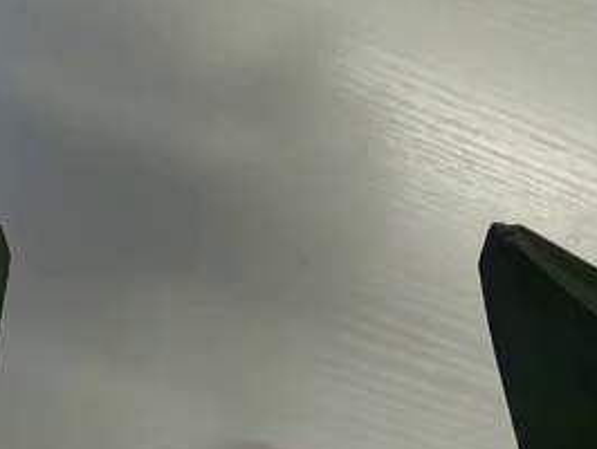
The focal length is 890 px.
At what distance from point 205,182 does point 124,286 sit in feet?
0.152

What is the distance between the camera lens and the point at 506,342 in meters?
0.141

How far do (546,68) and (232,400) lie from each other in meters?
0.159

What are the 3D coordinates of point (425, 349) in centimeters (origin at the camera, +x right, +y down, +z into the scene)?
(4.4, 4.3, 31.8)

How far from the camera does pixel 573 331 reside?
4.37 inches

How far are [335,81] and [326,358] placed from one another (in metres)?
0.096

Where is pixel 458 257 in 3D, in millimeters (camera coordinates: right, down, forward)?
(55, 11, 313)

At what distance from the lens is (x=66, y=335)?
315mm

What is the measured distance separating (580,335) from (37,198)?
23.5 centimetres

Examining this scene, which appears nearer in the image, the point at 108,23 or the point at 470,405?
the point at 108,23

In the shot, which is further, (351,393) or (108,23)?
(351,393)

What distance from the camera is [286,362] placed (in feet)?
1.042

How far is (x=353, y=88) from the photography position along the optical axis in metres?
0.303

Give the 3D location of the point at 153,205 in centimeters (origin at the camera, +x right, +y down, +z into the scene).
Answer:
(-5.1, -0.7, 30.8)

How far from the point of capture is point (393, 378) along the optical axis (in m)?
0.319

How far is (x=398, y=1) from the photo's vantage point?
0.980 feet

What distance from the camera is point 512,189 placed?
309 millimetres

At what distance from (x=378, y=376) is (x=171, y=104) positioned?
11.9 cm

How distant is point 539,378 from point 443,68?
0.633ft

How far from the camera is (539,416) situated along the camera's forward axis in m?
0.126
